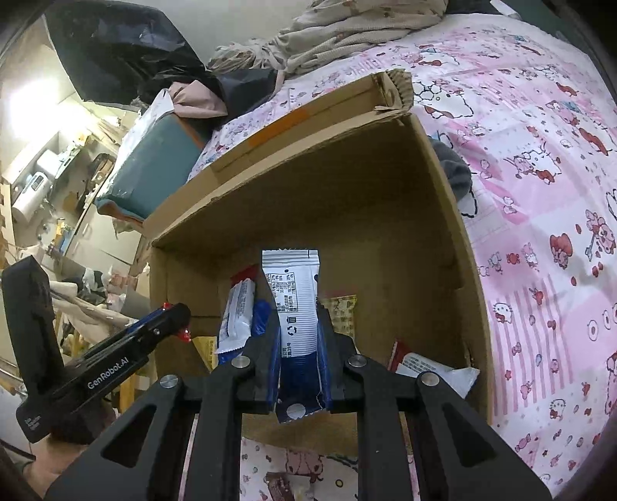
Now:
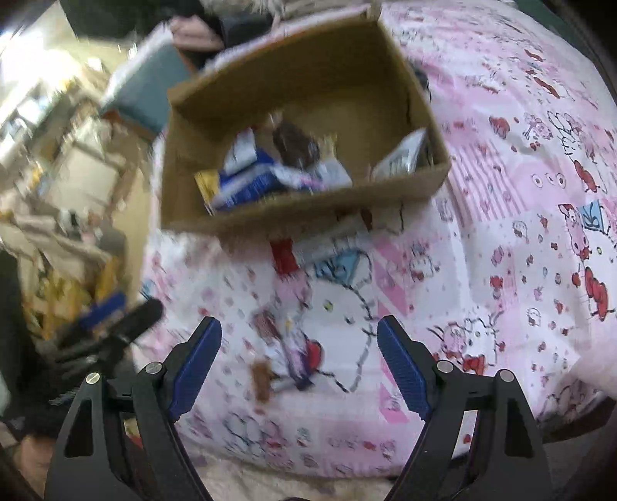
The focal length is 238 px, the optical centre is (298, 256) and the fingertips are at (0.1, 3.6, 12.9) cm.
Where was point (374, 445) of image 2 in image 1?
out of view
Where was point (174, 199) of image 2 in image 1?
[171, 365]
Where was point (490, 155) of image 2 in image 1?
[546, 303]
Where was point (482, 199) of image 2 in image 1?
[525, 380]
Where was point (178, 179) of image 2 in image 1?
[173, 342]
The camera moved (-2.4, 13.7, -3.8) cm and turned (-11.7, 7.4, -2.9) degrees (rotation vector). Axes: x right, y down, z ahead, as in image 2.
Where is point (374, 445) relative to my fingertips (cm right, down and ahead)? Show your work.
Same point in image 1: out of view, so can't triangulate
Depth ≈ 15.5 cm
Right of the camera ≈ 6.8 cm
Down from the camera ≈ 17.0 cm
From the fingertips = (right, down, depth) − fingertips = (6.8, 17.0, 15.5) − (0.1, 3.6, 12.9) = (6.7, 13.4, 2.6) cm
Between the fingers? no
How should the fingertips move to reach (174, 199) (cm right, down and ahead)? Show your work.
Same point in image 1: (171, 365)
Lens distortion: too large to triangulate
Depth ≈ 25.3 cm
Right of the camera ≈ -15.0 cm
Down from the camera ≈ -6.9 cm
From the fingertips = (right, down, depth) − fingertips = (-15.0, -6.9, 25.3) − (0.1, 3.6, 12.9) = (-15.1, -10.5, 12.4) cm
Between the fingers? no
